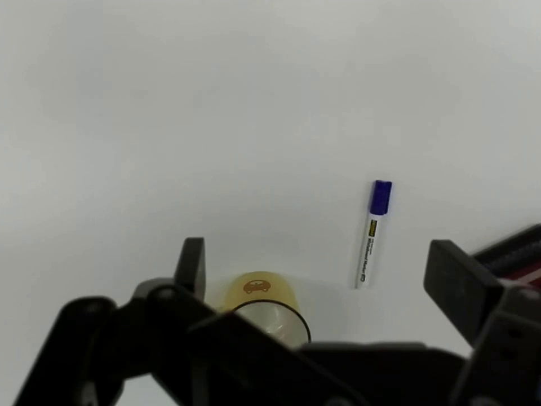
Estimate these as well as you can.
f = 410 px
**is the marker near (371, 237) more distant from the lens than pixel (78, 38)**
Yep.

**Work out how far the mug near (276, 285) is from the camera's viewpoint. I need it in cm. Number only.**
46.2

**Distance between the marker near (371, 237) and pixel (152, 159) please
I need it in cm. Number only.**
26.2

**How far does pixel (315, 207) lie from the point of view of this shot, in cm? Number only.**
47.8

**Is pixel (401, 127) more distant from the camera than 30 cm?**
Yep.

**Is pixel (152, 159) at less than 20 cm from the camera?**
Nope.

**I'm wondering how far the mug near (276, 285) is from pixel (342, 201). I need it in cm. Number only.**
12.1

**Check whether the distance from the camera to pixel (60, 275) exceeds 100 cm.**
Nope.

